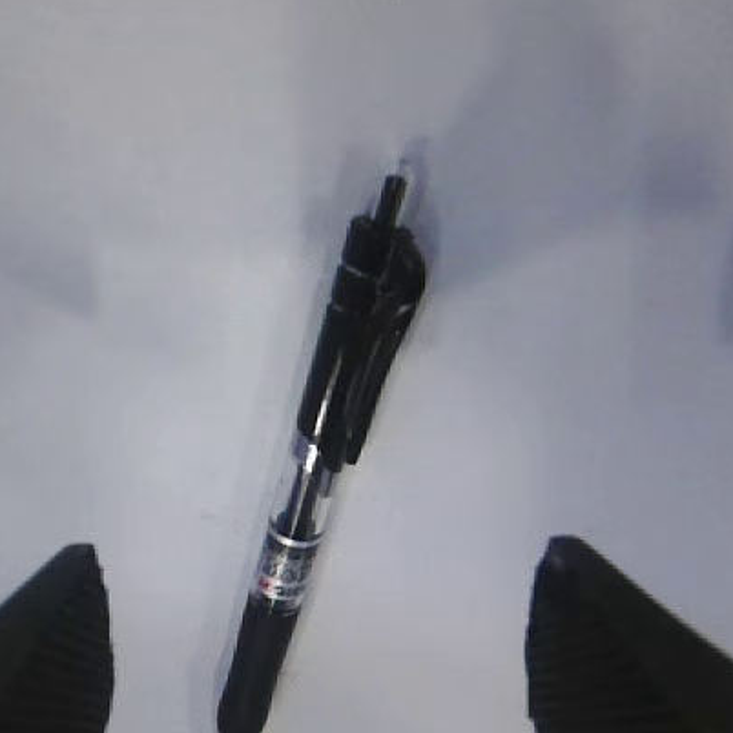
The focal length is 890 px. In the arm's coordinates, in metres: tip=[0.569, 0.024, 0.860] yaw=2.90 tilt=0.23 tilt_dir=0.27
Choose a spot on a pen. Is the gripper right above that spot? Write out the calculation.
Pen: pixel (380, 278)
Where the gripper would land: (363, 369)
Error right in the image: about 0.002 m
Error up in the image: about 0.018 m
Image right, in the arm's axes = (cos(yaw), sin(yaw)) = (cos(2.90), sin(2.90)) = (-0.971, 0.239)
Image up, in the arm's axes = (-sin(yaw), cos(yaw)) = (-0.239, -0.971)
Move = error right * image right + error up * image up = 0.002 * (-0.971, 0.239) + 0.018 * (-0.239, -0.971) = (-0.006, -0.017) m
Target = tip + move = (0.569, 0.024) + (-0.006, -0.017) = (0.563, 0.007) m
Length of the move = sqrt((-0.006)^2 + (-0.017)^2) = 0.018 m
Lined up (within 0.02 m)? 0.018 < 0.02, so yes
